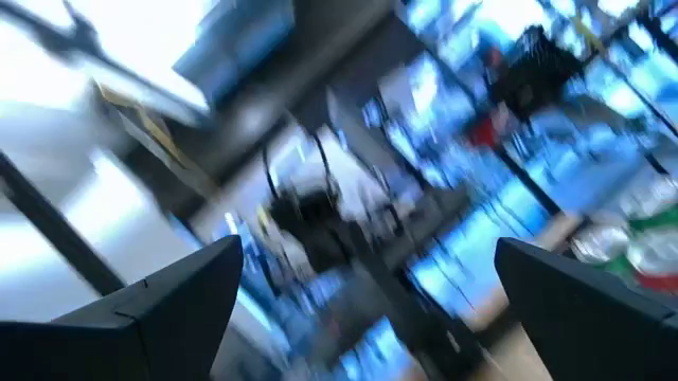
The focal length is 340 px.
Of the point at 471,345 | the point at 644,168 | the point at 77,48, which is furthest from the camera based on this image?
the point at 644,168

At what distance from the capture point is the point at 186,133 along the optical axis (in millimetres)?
3492

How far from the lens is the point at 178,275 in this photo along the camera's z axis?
2.93 inches

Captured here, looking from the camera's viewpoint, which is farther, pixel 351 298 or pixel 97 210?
pixel 97 210

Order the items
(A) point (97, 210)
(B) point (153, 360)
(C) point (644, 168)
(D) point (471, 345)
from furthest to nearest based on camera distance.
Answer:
(A) point (97, 210), (C) point (644, 168), (D) point (471, 345), (B) point (153, 360)

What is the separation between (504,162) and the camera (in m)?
2.72

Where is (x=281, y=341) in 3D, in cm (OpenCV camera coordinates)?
(-60.4, 141.6, 319.1)

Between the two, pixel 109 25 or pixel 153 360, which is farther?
pixel 109 25

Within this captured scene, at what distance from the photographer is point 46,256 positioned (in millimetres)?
2068

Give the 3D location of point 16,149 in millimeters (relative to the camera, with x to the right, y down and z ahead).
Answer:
(-2197, -270, 2257)

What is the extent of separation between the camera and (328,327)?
3.959 ft

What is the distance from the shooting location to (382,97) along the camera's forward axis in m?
3.17

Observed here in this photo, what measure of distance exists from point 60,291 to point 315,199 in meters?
2.48

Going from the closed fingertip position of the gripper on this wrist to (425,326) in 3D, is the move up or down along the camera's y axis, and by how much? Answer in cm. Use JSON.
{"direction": "down", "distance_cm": 22.3}

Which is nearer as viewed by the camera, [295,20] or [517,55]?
[517,55]

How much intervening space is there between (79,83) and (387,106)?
2399 millimetres

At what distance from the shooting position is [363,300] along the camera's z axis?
1.17 metres

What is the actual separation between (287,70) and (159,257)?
2.19 m

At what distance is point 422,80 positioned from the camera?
10.172 ft

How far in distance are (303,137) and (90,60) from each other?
78.50 inches

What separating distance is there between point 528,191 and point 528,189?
0.02 meters

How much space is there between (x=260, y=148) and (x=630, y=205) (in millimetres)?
3299

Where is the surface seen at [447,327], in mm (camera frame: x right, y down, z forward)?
(186, 251, 622)

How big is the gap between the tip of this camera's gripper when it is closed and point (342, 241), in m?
0.31

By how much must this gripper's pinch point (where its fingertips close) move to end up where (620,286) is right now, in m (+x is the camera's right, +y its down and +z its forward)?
(0.048, 0.002, -0.037)

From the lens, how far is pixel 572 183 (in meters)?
2.74

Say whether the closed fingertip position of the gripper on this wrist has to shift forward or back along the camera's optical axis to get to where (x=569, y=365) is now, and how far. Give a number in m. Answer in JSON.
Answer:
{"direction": "back", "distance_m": 0.032}
